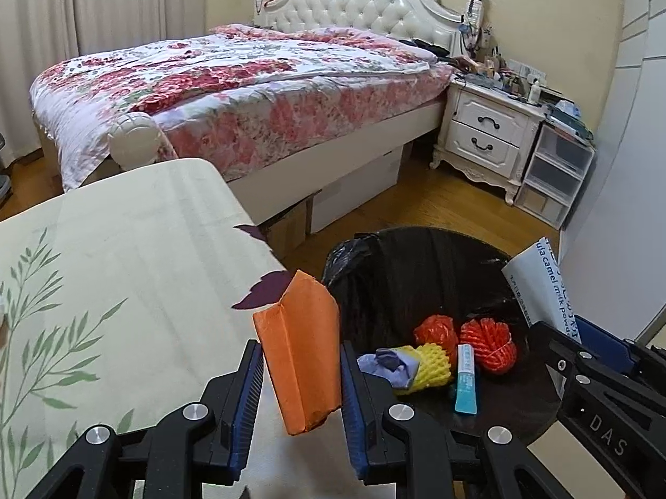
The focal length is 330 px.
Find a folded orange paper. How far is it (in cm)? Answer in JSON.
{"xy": [300, 347], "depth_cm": 10.9}
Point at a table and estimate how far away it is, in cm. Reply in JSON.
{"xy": [130, 247], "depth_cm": 22.4}
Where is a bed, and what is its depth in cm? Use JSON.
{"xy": [247, 83], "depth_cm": 66.7}
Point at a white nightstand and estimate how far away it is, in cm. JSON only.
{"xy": [490, 136], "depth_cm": 140.6}
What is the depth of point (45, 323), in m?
0.168
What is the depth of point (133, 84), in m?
0.597
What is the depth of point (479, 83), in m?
1.363
